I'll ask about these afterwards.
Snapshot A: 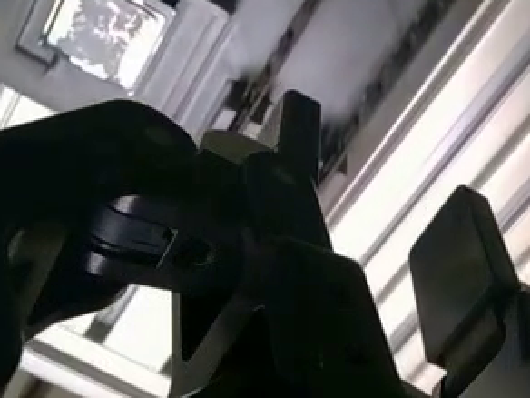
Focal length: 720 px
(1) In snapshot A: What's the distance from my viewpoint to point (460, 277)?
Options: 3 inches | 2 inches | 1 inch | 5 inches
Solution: 5 inches
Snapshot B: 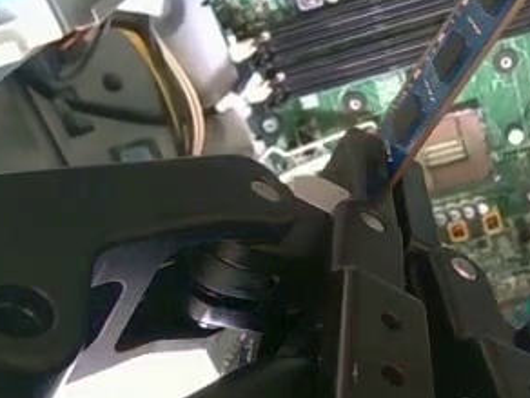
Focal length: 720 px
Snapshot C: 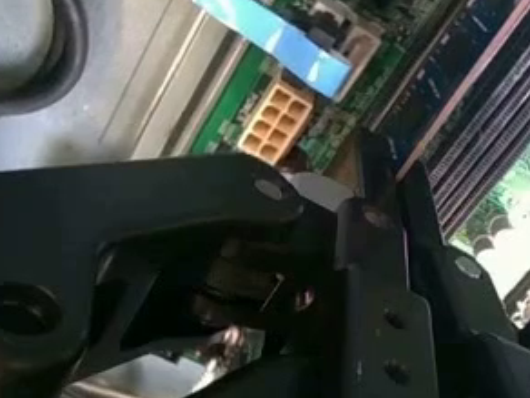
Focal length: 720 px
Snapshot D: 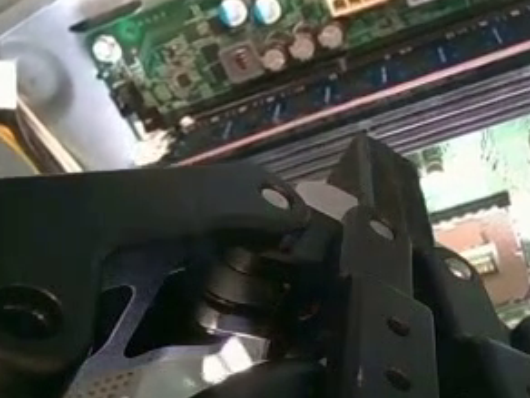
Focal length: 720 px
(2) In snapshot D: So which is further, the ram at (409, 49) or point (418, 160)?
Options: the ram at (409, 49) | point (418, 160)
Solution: point (418, 160)
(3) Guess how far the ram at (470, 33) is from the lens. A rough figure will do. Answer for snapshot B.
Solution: 5 inches
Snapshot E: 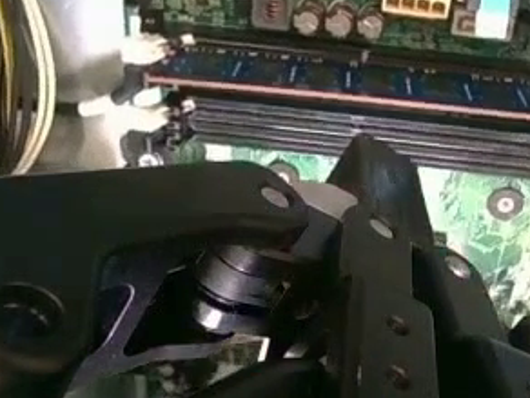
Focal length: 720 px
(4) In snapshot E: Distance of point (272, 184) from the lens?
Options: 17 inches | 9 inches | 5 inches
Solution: 5 inches
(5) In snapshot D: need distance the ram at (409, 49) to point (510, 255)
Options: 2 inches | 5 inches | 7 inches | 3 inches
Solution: 3 inches
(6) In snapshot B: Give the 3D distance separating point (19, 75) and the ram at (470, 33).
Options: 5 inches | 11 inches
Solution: 11 inches
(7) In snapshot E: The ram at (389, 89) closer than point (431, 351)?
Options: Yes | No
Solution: No
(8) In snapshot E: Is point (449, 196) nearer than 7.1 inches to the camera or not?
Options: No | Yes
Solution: No
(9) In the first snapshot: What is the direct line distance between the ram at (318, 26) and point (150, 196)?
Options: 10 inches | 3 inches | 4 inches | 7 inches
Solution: 7 inches
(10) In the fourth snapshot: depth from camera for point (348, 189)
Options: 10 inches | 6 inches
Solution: 6 inches
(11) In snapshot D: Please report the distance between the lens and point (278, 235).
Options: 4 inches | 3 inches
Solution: 4 inches
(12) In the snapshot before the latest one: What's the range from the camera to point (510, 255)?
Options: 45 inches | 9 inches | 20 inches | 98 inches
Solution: 9 inches
